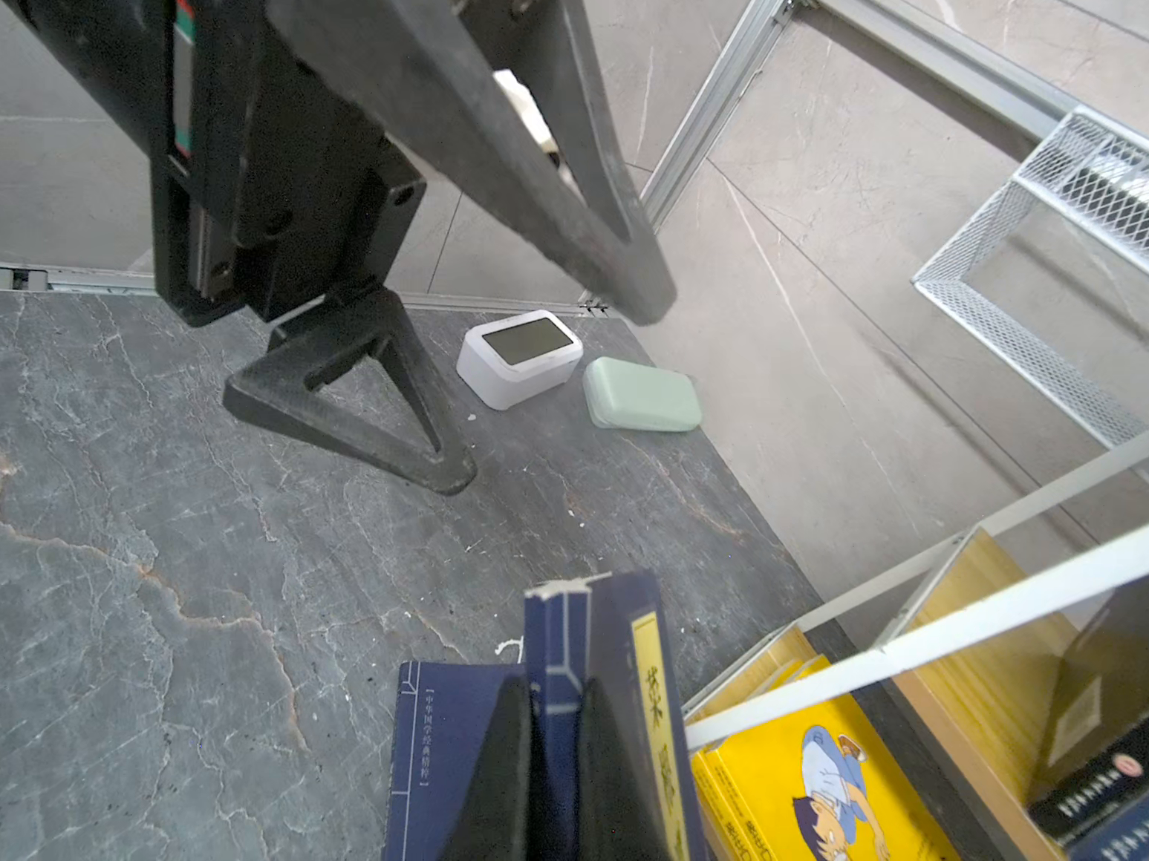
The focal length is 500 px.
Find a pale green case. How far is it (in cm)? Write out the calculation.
Pixel: (642, 398)
Opposite edges: (640, 429), (644, 366)
Size in the image = √((644 − 640)² + (429 − 366)²) = 63 px
True size ≈ 7.5 cm
Distance from the camera = focal length × true size ÷ size in the image = 500 × 7.5 ÷ 63 = 59.5 cm
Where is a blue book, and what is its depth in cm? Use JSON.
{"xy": [448, 692], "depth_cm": 31.8}
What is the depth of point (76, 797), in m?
0.229
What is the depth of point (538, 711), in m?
0.079
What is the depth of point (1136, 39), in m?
0.382
